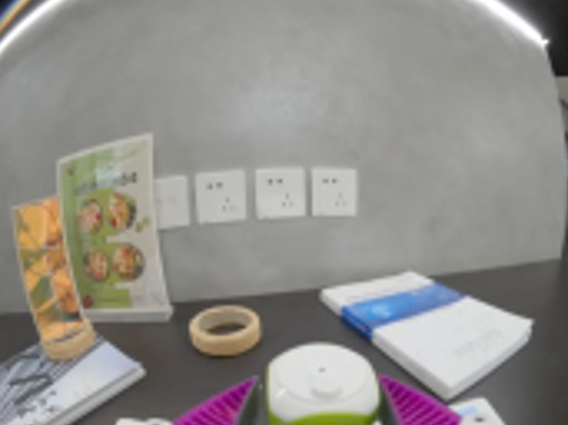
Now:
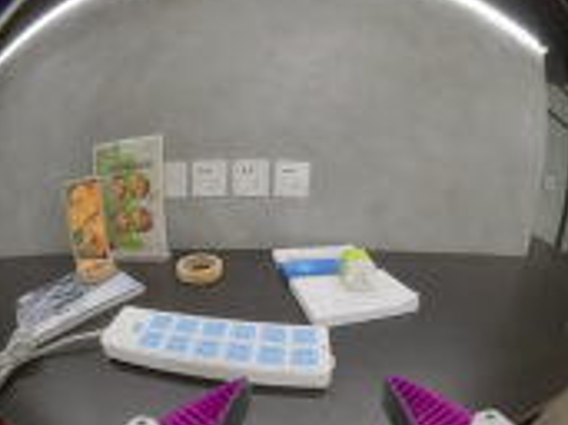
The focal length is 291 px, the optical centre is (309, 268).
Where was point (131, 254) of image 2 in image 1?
[115, 311]
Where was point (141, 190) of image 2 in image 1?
[123, 219]
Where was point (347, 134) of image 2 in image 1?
[394, 132]
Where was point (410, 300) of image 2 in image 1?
[524, 331]
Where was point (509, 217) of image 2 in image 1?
[547, 219]
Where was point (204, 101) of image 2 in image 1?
[209, 91]
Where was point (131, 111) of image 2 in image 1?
[108, 110]
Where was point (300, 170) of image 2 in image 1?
[345, 180]
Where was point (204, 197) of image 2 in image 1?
[215, 224]
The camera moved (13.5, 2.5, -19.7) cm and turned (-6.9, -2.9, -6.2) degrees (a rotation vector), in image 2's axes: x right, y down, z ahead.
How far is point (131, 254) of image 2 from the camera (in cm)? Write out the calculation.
In image 1: (115, 311)
Lens distortion: too large to triangulate
Depth ≈ 65.3 cm
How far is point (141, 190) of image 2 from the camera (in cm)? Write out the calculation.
In image 1: (123, 219)
Lens distortion: too large to triangulate
Depth ≈ 59.5 cm
